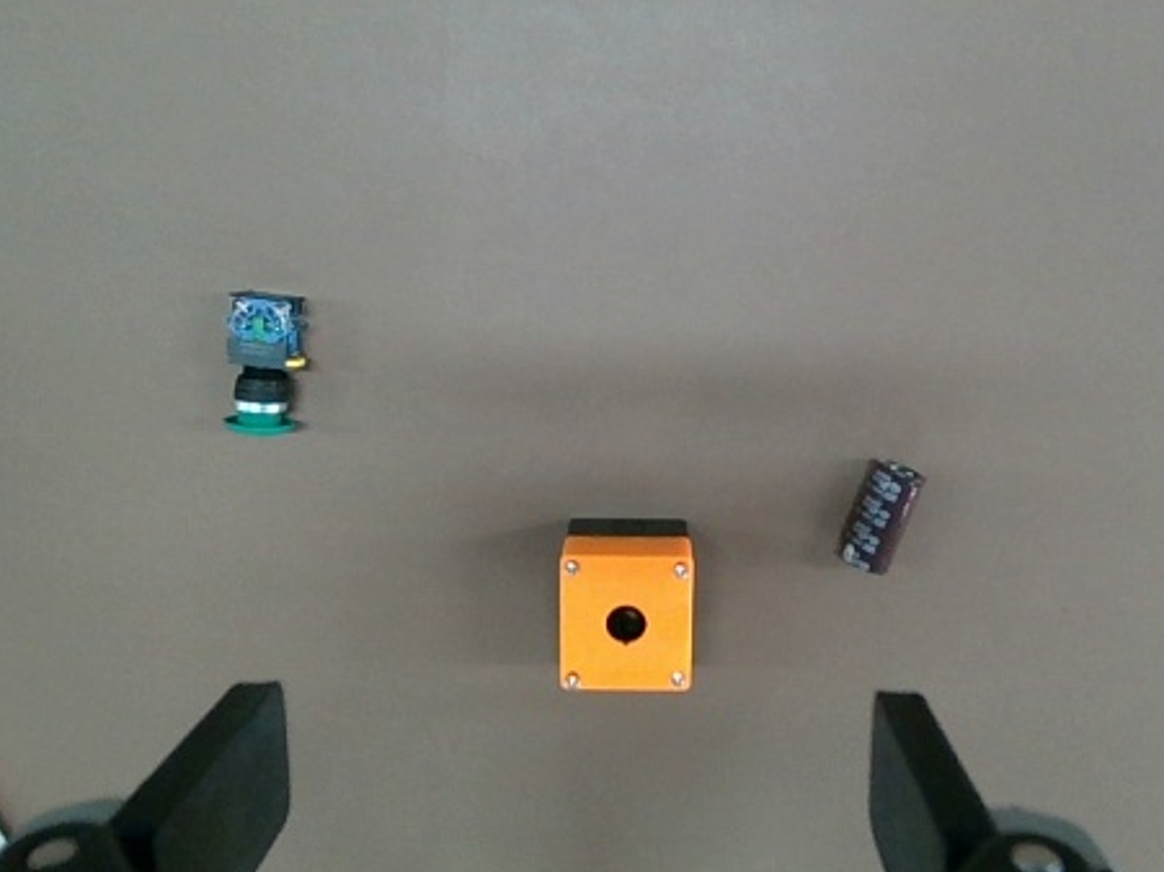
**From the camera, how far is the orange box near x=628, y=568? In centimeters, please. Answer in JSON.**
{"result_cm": 54.0}

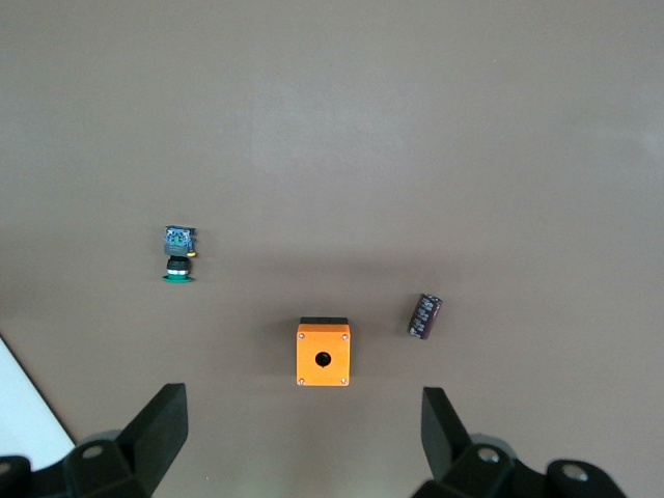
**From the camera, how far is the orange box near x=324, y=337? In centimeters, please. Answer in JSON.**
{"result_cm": 54.3}

